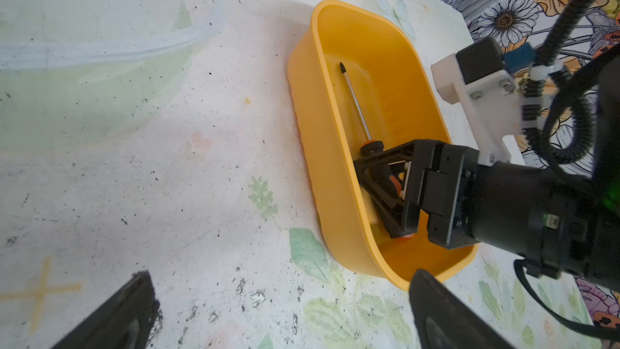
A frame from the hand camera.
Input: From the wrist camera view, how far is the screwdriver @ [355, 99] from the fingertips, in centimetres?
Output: Around 26.5 centimetres
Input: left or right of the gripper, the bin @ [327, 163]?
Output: Right
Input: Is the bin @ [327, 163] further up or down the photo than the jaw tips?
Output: Up
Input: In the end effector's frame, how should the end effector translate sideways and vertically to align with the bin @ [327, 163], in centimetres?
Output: 3.8 centimetres to the right, 3.0 centimetres down
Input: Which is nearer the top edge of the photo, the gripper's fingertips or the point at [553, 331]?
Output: The gripper's fingertips
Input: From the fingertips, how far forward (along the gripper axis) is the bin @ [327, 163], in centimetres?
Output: Around 12.9 centimetres
